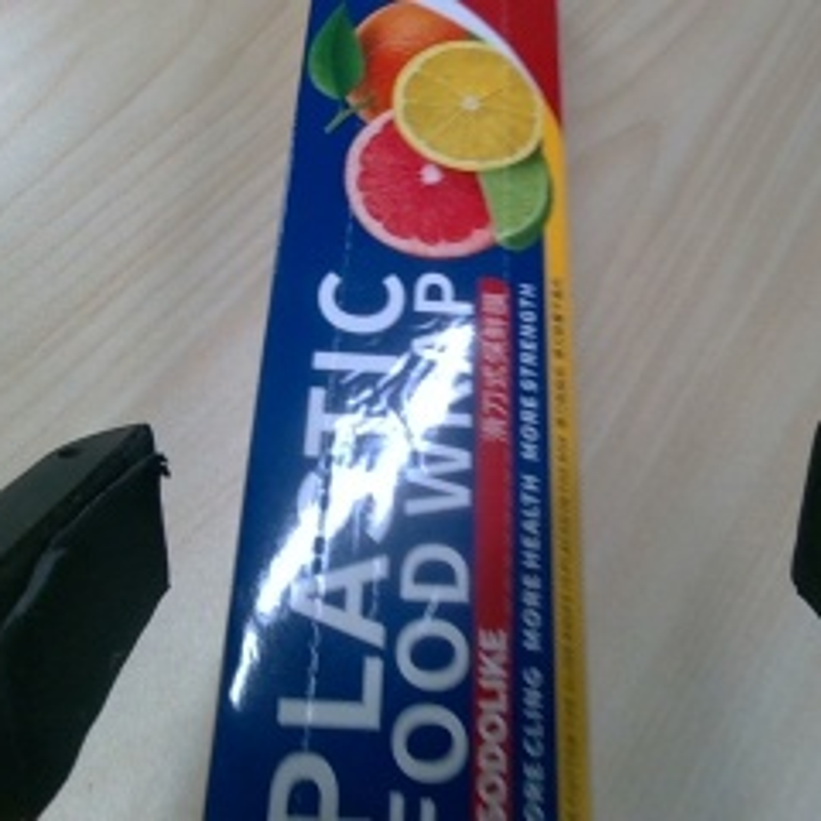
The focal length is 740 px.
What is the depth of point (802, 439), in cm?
17.8
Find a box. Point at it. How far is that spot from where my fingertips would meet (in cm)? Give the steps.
Where the fingertips would meet: pixel (474, 453), depth: about 11.2 cm
Box: pixel (419, 446), depth: about 11.4 cm
Ahead = object depth - fingertip depth = 11.4 - 11.2 = 0.2 cm
Right of the fingertips: about -0.8 cm
Down from the fingertips: about -0.1 cm
Total distance = sqrt(ahead^2 + right^2 + down^2) = sqrt(0.2^2 + (-0.8)^2 + (-0.1)^2) = 0.8 cm
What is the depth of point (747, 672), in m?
0.157
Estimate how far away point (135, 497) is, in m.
0.085
